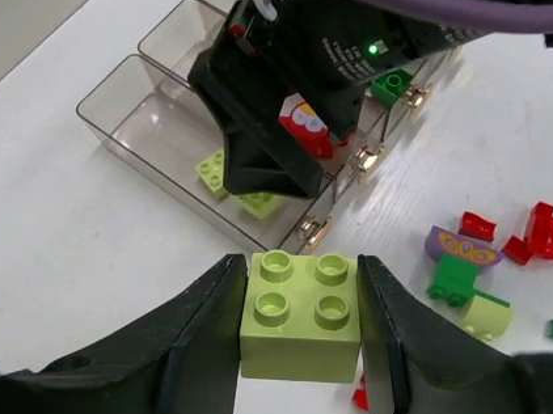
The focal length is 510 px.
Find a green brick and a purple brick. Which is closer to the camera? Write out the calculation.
Green brick: at (299, 326), depth ~ 13.4 cm
Purple brick: at (442, 241), depth ~ 42.7 cm
Comparison: 13.4 < 42.7
Answer: green brick
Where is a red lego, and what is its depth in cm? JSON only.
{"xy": [475, 225], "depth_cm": 45.2}
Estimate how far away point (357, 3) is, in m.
0.248
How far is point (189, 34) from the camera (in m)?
0.518
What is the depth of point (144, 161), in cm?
46.9
